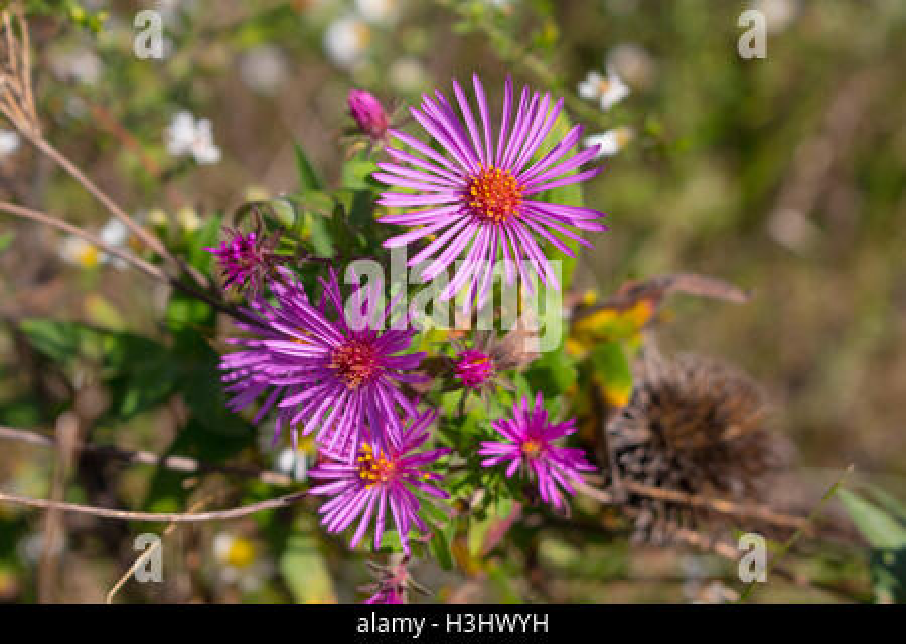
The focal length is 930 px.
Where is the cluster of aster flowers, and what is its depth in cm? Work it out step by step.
Pixel: (379, 363)
Opposite edges: (323, 520), (524, 89)
Apparent size = √((524 - 323)² + (520 - 89)²) = 476 px
Actual size ≈ 8.2 cm
Depth = focal length · actual size / apparent size = 930 · 8.2 / 476 = 16.0 cm
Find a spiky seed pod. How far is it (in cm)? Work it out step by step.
Pixel: (693, 441)
Opposite edges: (647, 540), (727, 367)
Apparent size = √((727 - 647)² + (540 - 367)²) = 191 px
Actual size ≈ 4.2 cm
Depth = focal length · actual size / apparent size = 930 · 4.2 / 191 = 20.5 cm
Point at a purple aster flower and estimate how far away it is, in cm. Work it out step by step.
Pixel: (486, 188)
Opposite edges: (381, 204), (600, 168)
Apparent size = √((600 - 381)² + (204 - 168)²) = 222 px
Actual size ≈ 3.9 cm
Depth = focal length · actual size / apparent size = 930 · 3.9 / 222 = 16.3 cm
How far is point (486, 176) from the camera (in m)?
0.162
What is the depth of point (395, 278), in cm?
15.8
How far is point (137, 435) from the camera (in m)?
0.279
